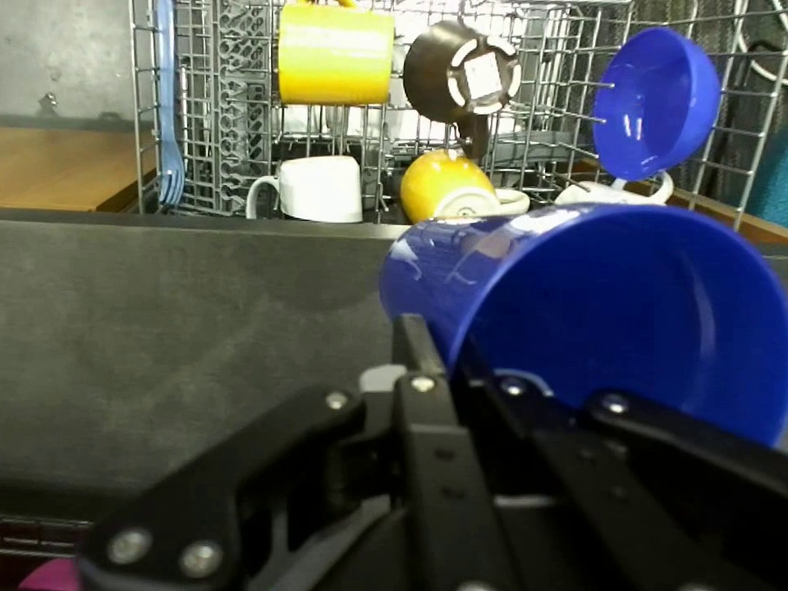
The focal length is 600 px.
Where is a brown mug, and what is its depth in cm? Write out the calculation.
Location: (444, 69)
Edges: (436, 121), (482, 33)
Apparent span = sqrt((482 - 436)^2 + (121 - 33)^2) = 99 px
Actual span ≈ 8.1 cm
Distance = focal length * actual span / apparent span = 600 * 8.1 / 99 = 49.1 cm
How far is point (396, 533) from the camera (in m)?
0.09
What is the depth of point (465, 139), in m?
0.56
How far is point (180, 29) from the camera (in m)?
0.53
